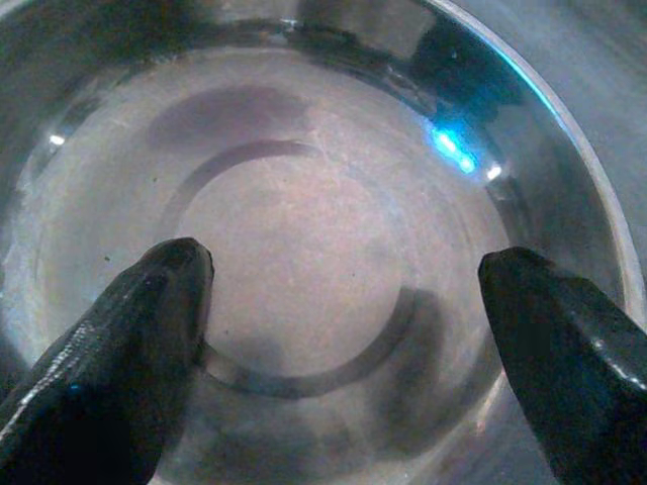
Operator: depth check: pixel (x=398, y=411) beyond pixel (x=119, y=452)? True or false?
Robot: True.
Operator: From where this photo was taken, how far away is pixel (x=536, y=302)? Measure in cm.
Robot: 7.4
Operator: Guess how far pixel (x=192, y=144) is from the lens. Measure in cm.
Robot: 12.7
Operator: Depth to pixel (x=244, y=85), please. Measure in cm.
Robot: 13.3
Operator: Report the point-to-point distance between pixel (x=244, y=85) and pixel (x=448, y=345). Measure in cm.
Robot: 10.1
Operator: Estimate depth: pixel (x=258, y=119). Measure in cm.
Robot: 13.2
